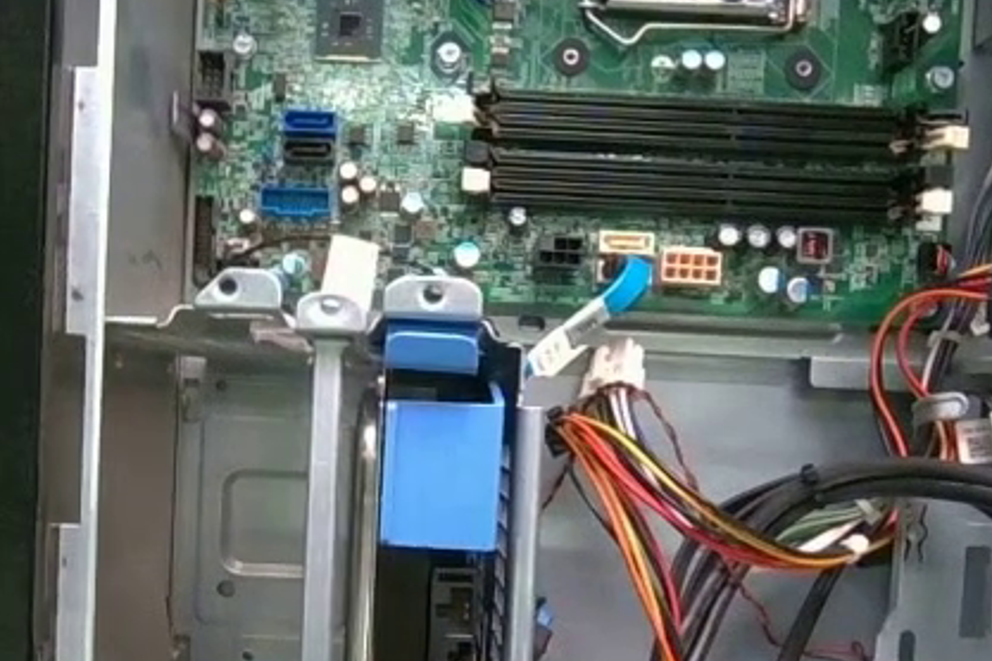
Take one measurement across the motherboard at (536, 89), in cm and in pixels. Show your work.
Real size: about 24.8 cm
Endpoints: (193, 89), (955, 89)
Size in the image = 955 - 193 = 762 px
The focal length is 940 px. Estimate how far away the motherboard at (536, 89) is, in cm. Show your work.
Depth = focal length * real size / size in the image = 940 * 24.8 / 762 = 30.6 cm
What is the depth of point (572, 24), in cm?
30.7
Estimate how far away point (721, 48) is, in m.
0.307
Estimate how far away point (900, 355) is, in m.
0.294
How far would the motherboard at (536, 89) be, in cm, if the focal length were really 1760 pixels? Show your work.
Depth = focal length * real size / size in the image = 1760 * 24.8 / 762 = 57.3 cm
